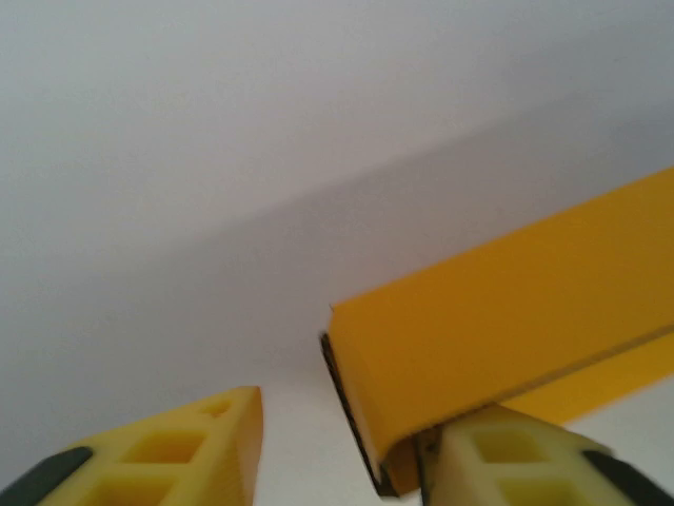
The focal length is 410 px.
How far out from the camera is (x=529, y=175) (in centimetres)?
21.7

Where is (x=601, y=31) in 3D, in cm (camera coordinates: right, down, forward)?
(15.6, -12.9, 23.8)

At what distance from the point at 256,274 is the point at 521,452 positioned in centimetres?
15.6

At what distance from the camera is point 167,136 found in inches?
8.84

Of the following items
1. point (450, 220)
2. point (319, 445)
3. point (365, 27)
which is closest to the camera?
point (319, 445)

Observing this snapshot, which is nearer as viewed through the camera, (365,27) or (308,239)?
(308,239)

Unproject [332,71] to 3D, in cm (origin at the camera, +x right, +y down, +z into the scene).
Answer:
(-0.1, -10.3, 23.3)

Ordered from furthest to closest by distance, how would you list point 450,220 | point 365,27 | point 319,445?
point 365,27
point 450,220
point 319,445

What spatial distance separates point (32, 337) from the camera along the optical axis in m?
0.199

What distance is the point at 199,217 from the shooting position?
213 mm

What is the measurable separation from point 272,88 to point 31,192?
14.1 centimetres

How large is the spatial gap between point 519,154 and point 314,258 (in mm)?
123

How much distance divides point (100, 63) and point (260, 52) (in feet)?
0.304

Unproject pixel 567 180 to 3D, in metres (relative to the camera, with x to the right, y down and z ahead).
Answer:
(0.124, -0.038, 0.217)

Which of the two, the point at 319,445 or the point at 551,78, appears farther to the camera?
the point at 551,78

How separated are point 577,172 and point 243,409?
214mm

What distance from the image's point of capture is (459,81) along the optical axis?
23.1 centimetres

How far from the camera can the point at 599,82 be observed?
0.230 m

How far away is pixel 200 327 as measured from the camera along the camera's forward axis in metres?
0.200

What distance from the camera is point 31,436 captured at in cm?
18.8

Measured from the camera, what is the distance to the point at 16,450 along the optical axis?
18.7cm

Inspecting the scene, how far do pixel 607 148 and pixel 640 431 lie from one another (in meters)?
0.142

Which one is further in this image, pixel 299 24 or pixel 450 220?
pixel 299 24
